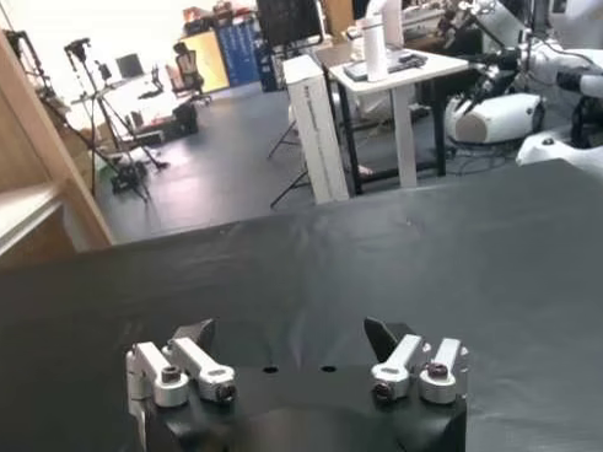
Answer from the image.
### dist the surface at (41, 195) to the surface at (489, 57), in m? A rough figure will do. Leave out the unit.
1.5

### dist the surface at (156, 232) to the surface at (258, 55), in m? A rough figure will do. Leave out the unit.
4.7

### dist the surface at (145, 182) to the surface at (538, 68), in m? A rough figure will do. Leave out the unit.
3.3

### How far back is the surface at (489, 57) relative to the surface at (42, 218), as seen by the camera, in m? A rough figure will do. Leave out the unit.
0.3

### Compute the depth of the surface at (156, 232) in camera coordinates. I need it in m. A rough figure will do. Leave out the unit.
2.8

### So is the surface at (145, 182) further from the camera than 7 metres, would you say? Return a boolean.
false

